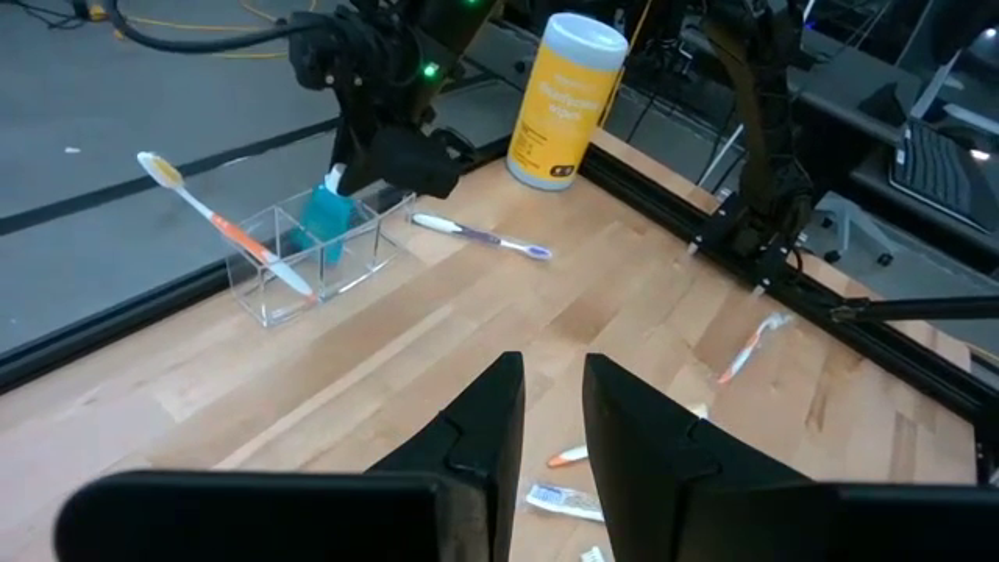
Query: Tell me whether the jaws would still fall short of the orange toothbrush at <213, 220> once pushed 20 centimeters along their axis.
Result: Yes
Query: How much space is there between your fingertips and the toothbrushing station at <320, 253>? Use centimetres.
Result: 40.8
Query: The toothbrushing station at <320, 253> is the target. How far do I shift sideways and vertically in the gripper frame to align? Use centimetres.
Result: left by 18.3 and down by 7.7
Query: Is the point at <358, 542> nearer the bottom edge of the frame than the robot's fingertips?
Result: Yes
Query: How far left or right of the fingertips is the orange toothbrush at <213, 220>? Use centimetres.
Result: left by 24.8
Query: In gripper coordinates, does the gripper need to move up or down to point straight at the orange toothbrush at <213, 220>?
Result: down
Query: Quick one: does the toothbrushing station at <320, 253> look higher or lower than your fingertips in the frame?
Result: Higher
